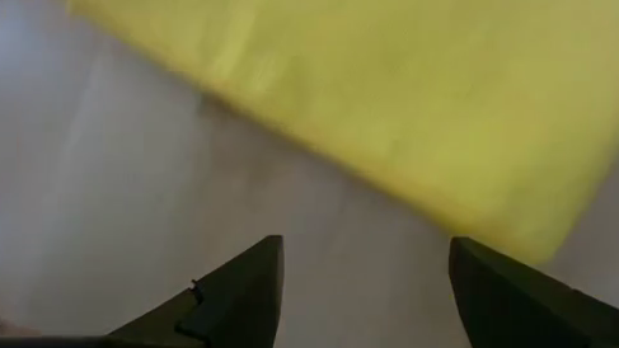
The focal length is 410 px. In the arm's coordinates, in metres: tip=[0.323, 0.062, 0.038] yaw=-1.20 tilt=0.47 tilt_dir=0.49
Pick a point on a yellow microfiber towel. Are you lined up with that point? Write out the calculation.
Yellow microfiber towel: pixel (460, 67)
Spot straight below the gripper: (365, 248)
Gap right in the image ~ 0.034 m
Gap up in the image ~ 0.063 m
Image right, in the arm's axes = (cos(yaw), sin(yaw)) = (cos(-1.20), sin(-1.20)) = (0.362, -0.932)
Image up, in the arm's axes = (-sin(yaw), cos(yaw)) = (0.932, 0.362)
Move = gap right * image right + gap up * image up = 0.034 * (0.362, -0.932) + 0.063 * (0.932, 0.362) = (0.071, -0.009) m
New position = tip + move = (0.323, 0.062) + (0.071, -0.009) = (0.394, 0.053) m
Distance to move = sqrt(0.071**2 + (-0.009)**2) = 0.072 m
Lined up (within 0.02 m)? 0.072 >= 0.02, so no
